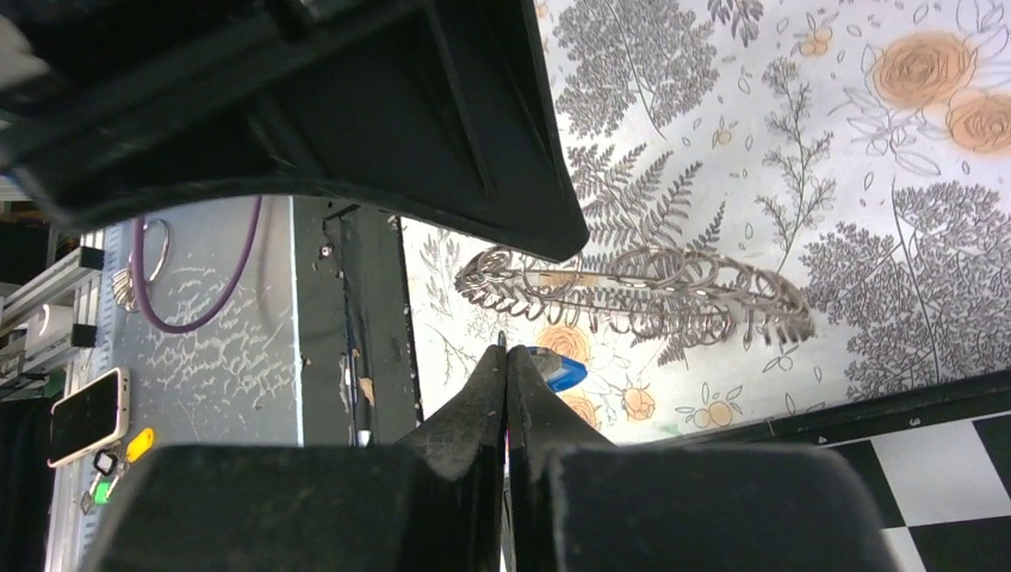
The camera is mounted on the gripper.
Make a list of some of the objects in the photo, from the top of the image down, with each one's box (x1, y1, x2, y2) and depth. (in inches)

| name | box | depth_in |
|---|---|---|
| white cup | [25, 304, 73, 356] | 27.2 |
| smartphone | [48, 368, 130, 468] | 23.3 |
| yellow key fob | [126, 428, 155, 464] | 21.5 |

